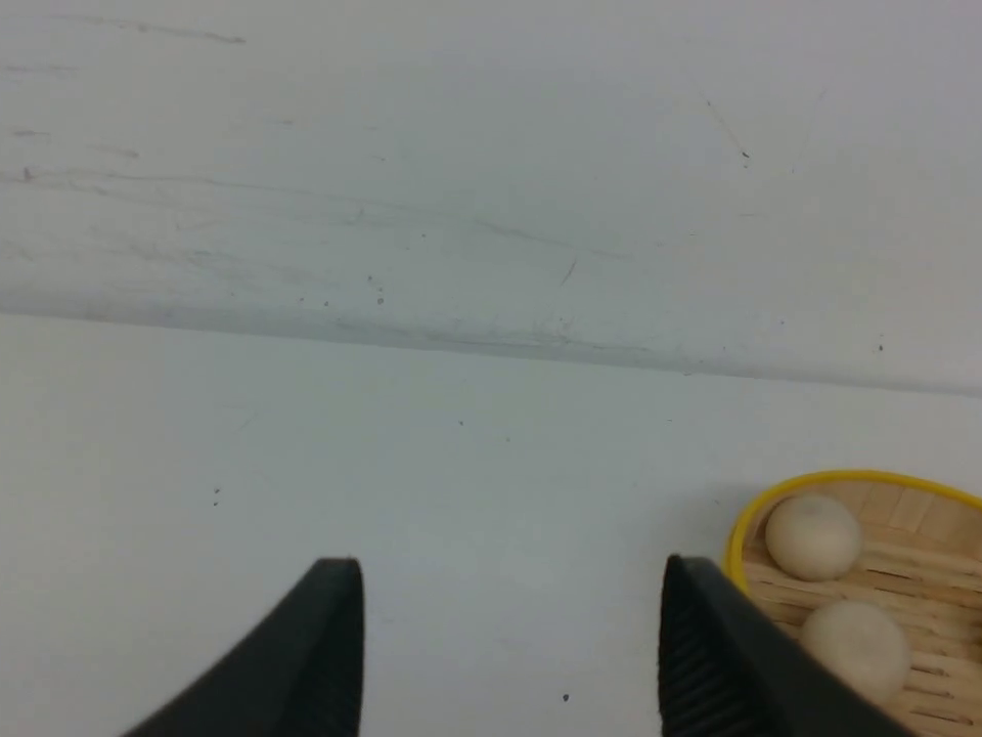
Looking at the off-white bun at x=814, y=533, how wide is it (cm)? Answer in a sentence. The off-white bun at x=814, y=533 measures 5.3 centimetres across.
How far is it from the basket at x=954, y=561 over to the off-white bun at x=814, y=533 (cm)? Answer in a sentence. The Euclidean distance from the basket at x=954, y=561 to the off-white bun at x=814, y=533 measures 11.6 centimetres.
